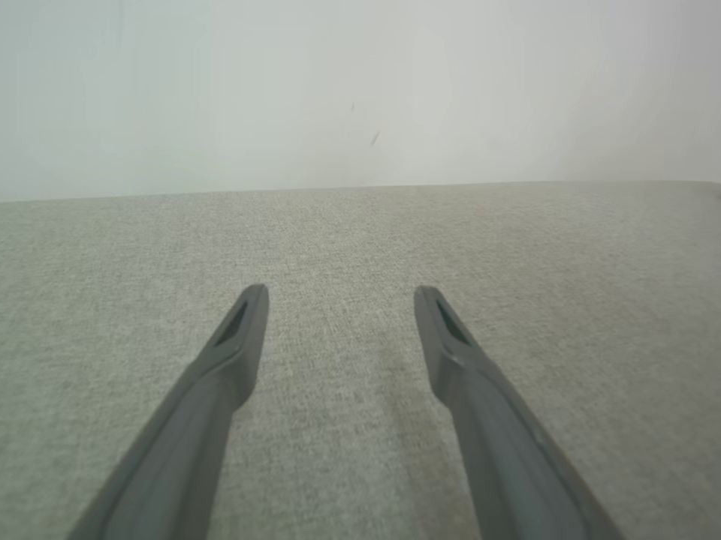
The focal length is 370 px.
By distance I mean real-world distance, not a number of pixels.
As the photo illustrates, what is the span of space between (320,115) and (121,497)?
1.454 ft

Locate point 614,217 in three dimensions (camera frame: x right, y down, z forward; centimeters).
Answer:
(18.1, -3.7, 27.6)

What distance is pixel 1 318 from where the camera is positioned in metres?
0.116

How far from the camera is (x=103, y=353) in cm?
10.9

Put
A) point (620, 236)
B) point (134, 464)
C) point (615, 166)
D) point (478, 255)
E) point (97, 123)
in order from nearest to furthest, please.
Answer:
point (134, 464)
point (478, 255)
point (620, 236)
point (97, 123)
point (615, 166)

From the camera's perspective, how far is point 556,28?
48.4 cm

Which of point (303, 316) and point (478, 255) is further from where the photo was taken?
point (478, 255)

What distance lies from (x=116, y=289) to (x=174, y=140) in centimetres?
31.7

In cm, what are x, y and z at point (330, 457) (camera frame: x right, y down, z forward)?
(-0.8, 4.9, 9.2)

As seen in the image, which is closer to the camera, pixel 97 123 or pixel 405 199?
pixel 405 199

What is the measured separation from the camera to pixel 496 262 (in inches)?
7.50

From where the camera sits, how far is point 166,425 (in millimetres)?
61

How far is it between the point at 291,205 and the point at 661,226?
25.8 centimetres

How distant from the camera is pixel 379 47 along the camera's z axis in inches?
16.62

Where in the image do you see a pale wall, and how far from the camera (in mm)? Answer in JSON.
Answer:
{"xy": [297, 90], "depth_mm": 413}

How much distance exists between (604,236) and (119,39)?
1.460 feet

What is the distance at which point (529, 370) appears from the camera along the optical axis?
0.128 metres

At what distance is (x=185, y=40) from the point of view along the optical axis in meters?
0.353
